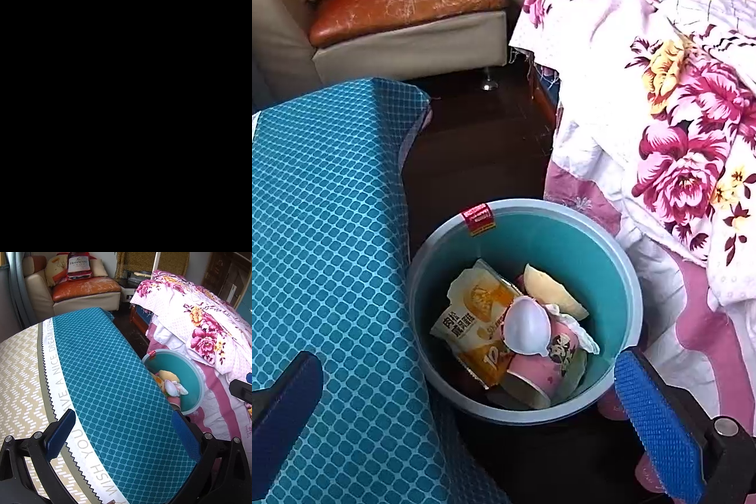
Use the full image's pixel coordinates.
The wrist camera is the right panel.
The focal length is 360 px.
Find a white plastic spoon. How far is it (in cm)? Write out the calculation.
Location: (526, 327)
Endpoints: (502, 323), (550, 327)
Size in the image = √((550 - 502)² + (327 - 323)²) = 48 px
True size ≈ 5.2 cm
Distance = focal length × true size / size in the image = 360 × 5.2 / 48 = 39.0 cm
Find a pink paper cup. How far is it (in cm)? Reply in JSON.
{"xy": [542, 373], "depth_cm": 35.4}
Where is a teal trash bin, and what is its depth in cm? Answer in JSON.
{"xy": [615, 297], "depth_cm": 35.5}
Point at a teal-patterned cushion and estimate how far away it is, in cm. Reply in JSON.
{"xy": [335, 251], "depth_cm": 31.4}
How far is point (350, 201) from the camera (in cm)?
34.0
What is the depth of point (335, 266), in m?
0.306
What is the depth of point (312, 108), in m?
0.452
